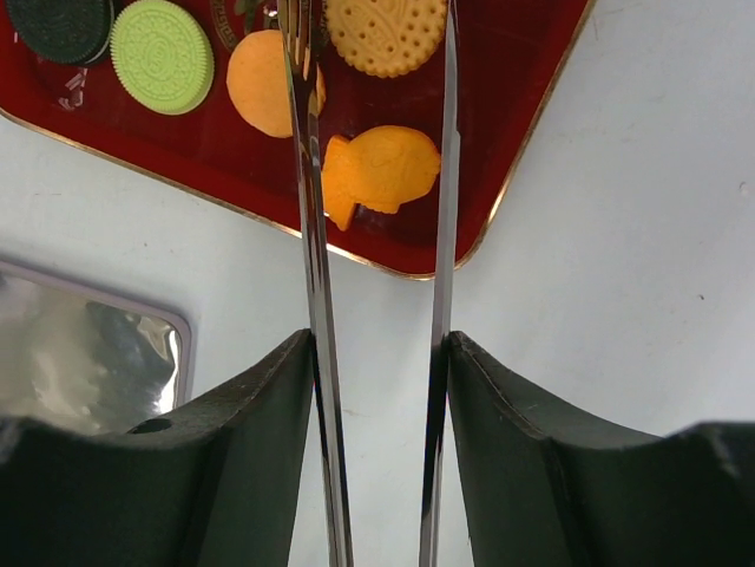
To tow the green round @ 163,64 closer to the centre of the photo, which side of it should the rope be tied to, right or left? right
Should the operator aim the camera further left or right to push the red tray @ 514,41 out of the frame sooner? left
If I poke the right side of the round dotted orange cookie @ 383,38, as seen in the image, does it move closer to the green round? yes
